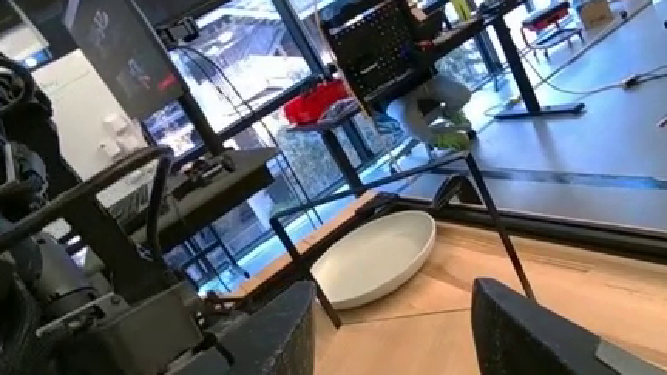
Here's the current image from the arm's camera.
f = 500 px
Need the closer of the pale mint plate located at 375,252 and pixel 115,355 to the camera.
pixel 115,355

Need the closer of pixel 490,172 and pixel 400,34 to the camera.
pixel 400,34

Need the closer of pixel 541,124 and pixel 457,347 to the camera.
pixel 457,347

Need the closer of pixel 482,293 and pixel 247,107 to the camera.
pixel 482,293

